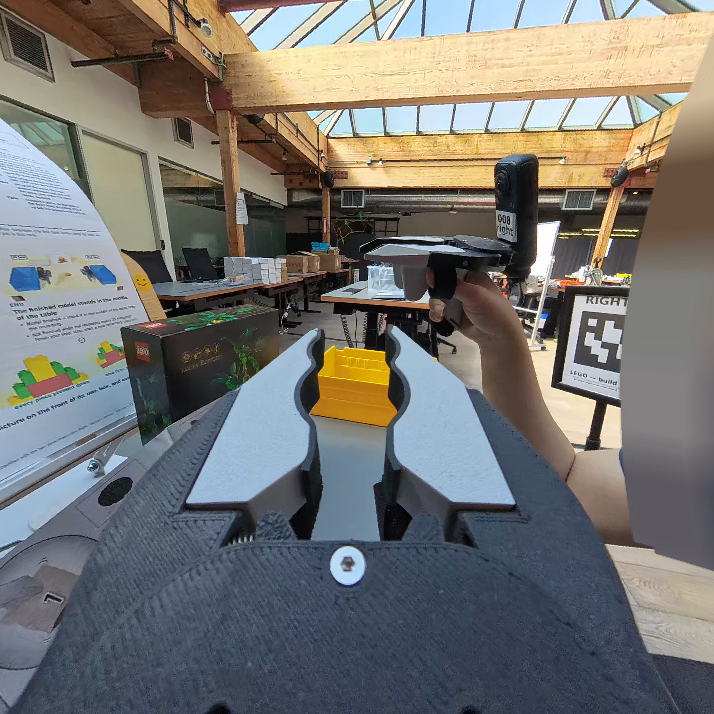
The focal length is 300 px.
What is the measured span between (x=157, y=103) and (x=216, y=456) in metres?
6.025

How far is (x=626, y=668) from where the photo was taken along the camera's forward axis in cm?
4.3

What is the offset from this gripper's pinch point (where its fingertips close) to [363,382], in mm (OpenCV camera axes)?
(14, 66, 452)

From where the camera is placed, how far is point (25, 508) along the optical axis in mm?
400

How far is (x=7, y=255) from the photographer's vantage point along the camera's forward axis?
1.000 ft

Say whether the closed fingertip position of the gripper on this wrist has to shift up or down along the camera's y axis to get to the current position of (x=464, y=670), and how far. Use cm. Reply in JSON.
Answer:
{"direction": "down", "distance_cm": 5.6}

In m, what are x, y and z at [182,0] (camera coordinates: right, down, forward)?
(-1.825, -3.713, 3.124)

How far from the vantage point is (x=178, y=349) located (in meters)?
0.314

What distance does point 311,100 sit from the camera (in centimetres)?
379.2

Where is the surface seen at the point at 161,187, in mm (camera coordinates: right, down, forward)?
(-3010, -2610, 4605)

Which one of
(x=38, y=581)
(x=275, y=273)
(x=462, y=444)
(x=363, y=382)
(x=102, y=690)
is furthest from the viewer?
(x=275, y=273)

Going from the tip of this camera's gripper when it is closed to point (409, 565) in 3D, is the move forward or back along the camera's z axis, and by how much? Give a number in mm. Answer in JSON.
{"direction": "back", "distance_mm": 103}

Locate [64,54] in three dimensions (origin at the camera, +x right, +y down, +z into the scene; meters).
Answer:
(-3.203, -3.313, 3.285)

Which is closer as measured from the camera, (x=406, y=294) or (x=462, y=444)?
(x=462, y=444)

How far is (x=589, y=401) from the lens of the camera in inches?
98.30

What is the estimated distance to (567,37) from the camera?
126.24 inches

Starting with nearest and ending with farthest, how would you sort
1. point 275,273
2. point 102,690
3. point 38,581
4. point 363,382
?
point 102,690 < point 38,581 < point 363,382 < point 275,273

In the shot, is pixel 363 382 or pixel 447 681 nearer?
pixel 447 681

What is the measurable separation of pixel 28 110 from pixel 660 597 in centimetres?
600.9

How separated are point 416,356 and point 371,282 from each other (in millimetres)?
2074

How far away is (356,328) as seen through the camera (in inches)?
172.79

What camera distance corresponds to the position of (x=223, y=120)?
4.044m

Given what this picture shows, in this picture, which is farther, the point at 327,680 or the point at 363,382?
the point at 363,382

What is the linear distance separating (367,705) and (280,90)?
17.023 ft

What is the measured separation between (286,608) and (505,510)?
0.045m

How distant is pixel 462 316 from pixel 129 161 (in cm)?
570.8

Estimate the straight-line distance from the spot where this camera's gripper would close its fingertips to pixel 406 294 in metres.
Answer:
0.193
